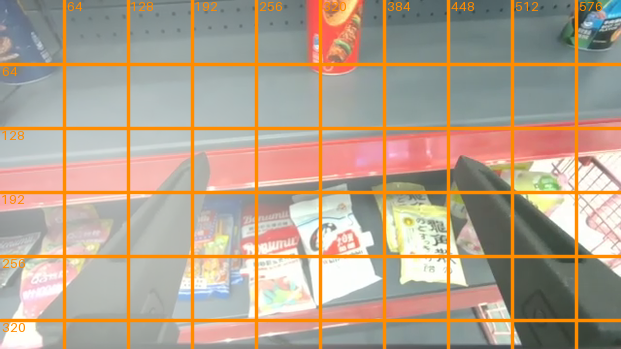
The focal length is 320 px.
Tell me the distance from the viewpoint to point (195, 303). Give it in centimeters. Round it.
62

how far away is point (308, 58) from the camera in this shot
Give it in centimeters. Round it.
43

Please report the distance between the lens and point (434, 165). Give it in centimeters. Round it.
33

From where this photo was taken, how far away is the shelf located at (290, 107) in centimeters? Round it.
36

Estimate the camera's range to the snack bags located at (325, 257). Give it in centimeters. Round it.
66

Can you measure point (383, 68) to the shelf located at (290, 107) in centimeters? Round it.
16

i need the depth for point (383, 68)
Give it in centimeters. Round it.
43

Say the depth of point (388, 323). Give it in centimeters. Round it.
98

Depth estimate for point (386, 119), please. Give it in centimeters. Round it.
34

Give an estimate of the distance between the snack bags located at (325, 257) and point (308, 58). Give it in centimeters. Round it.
40

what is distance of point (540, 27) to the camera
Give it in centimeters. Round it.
54

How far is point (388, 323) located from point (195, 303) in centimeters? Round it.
62

